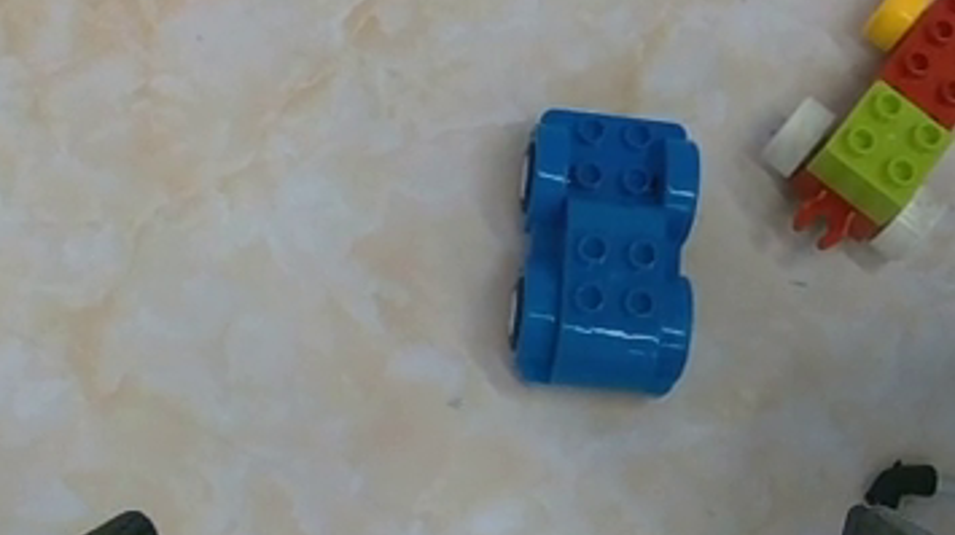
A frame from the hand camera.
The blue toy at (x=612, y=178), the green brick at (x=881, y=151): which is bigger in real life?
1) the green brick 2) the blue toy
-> 2
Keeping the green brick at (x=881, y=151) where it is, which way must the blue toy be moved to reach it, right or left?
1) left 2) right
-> 2
